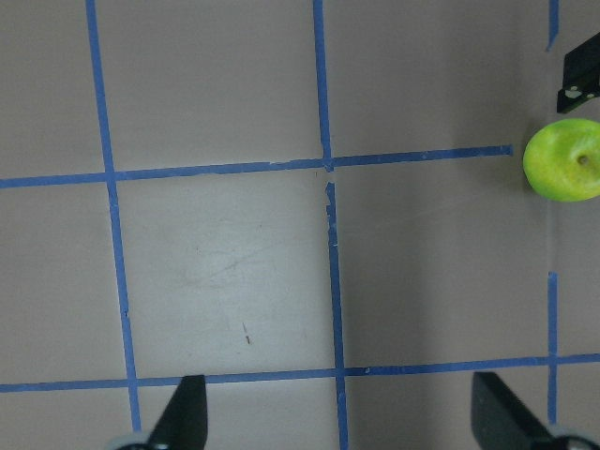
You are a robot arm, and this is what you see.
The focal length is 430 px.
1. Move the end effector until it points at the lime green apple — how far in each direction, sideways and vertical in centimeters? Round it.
22 right and 9 up
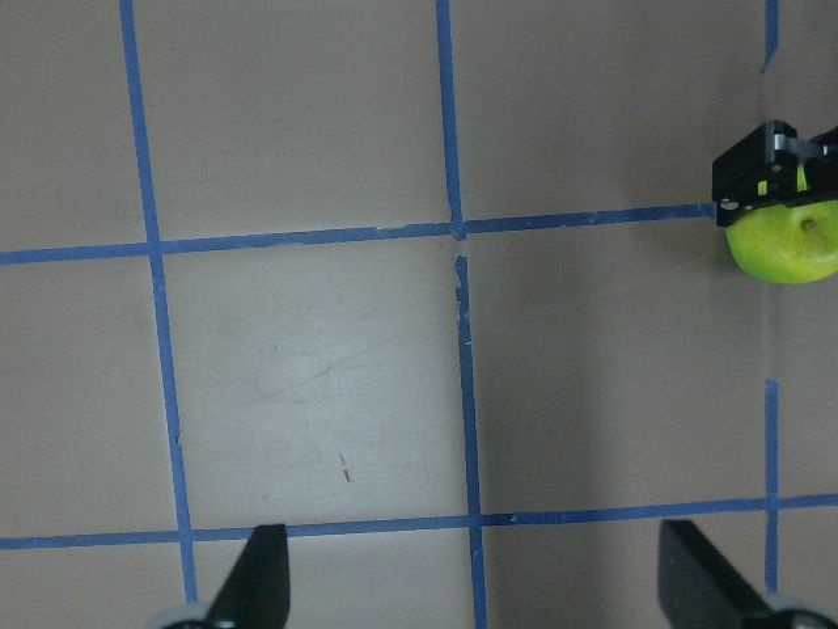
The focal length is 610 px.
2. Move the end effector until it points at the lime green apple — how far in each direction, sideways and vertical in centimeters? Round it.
22 right and 8 up
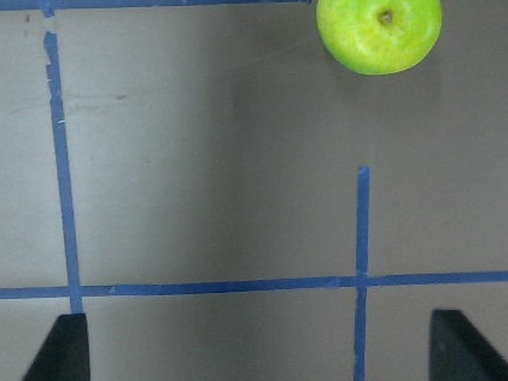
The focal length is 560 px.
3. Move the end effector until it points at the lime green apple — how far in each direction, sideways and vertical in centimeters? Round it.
9 right and 11 up
